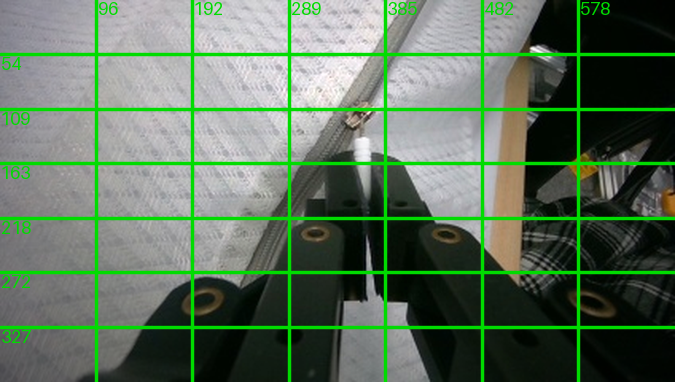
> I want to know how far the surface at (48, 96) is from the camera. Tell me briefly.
About 14.1 cm.
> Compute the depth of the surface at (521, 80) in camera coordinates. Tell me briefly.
Maybe 25.6 cm.
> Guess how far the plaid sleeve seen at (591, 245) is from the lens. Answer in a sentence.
It's roughly 25.4 cm from the lens.
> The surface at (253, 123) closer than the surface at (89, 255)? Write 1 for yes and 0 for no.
0
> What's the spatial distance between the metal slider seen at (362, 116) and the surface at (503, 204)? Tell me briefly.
About 11.0 cm.
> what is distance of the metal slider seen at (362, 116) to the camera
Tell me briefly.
Looks like 13.6 cm.
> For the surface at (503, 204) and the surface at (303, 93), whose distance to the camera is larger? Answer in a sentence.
That would be the surface at (503, 204).
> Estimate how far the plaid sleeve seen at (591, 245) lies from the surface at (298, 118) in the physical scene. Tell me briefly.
approx 24.4 cm
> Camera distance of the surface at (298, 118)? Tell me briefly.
13.9 cm from the camera.
